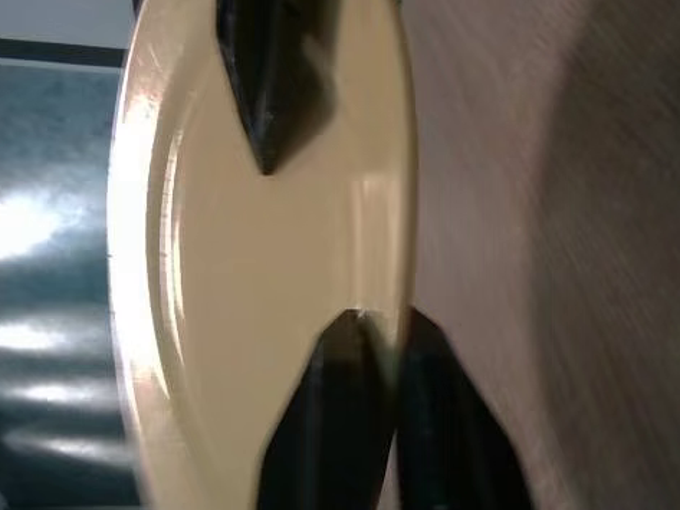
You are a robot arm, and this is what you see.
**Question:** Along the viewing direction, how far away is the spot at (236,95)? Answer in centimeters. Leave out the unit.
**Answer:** 13.7

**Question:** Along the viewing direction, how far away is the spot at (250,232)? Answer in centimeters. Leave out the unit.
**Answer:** 16.2

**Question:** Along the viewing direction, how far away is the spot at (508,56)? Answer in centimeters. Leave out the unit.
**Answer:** 30.6

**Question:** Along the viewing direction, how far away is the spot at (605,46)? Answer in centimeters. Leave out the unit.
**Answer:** 22.6

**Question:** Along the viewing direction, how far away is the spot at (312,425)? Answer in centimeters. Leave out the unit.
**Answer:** 7.5

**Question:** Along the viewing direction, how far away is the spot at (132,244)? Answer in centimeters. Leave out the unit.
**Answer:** 23.2

